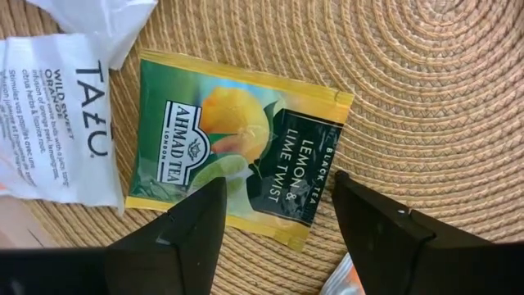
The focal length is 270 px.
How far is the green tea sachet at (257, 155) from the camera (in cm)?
10.1
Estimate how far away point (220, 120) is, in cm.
9.8
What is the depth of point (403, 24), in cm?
8.9
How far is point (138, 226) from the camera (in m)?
0.115
